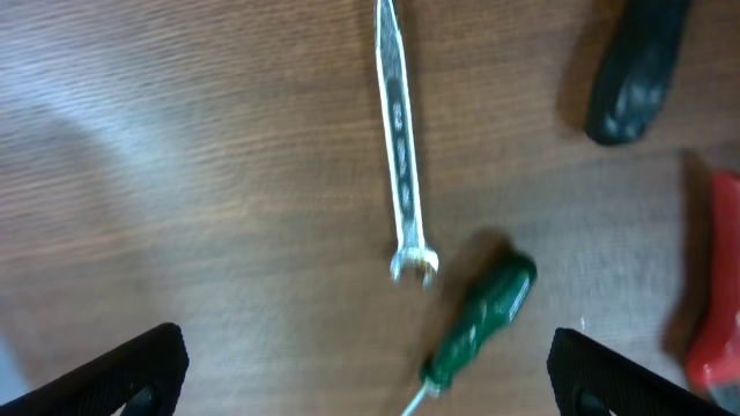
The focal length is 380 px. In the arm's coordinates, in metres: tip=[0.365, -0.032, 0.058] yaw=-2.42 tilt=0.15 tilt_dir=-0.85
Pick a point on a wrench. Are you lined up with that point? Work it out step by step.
Wrench: pixel (414, 255)
Spot straight below the gripper: (366, 244)
Error right in the picture ≈ 0.020 m
Error up in the picture ≈ -0.004 m
Picture right, in the arm's axes = (cos(yaw), sin(yaw)) = (cos(-2.42), sin(-2.42)) = (-0.751, -0.661)
Picture up, in the arm's axes = (-sin(yaw), cos(yaw)) = (0.661, -0.751)
Move = error right × picture right + error up × picture up = 0.020 × (-0.751, -0.661) + (-0.004) × (0.661, -0.751) = (-0.018, -0.010) m
New position = tip + move = (0.365, -0.032) + (-0.018, -0.010) = (0.347, -0.042) m
Distance to move = √((-0.018)² + (-0.010)²) = 0.021 m
Lined up (within 0.02 m)? 0.021 ≥ 0.02, so no
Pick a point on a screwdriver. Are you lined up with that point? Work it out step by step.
Screwdriver: pixel (497, 296)
Spot straight below the gripper: (366, 244)
Error right in the picture ≈ 0.052 m
Error up in the picture ≈ -0.015 m
Picture right, in the arm's axes = (cos(yaw), sin(yaw)) = (cos(-2.42), sin(-2.42)) = (-0.751, -0.661)
Picture up, in the arm's axes = (-sin(yaw), cos(yaw)) = (0.661, -0.751)
Move = error right × picture right + error up × picture up = 0.052 × (-0.751, -0.661) + (-0.015) × (0.661, -0.751) = (-0.049, -0.023) m
New position = tip + move = (0.365, -0.032) + (-0.049, -0.023) = (0.316, -0.055) m
Distance to move = √((-0.049)² + (-0.023)²) = 0.054 m
Lined up (within 0.02 m)? 0.054 ≥ 0.02, so no
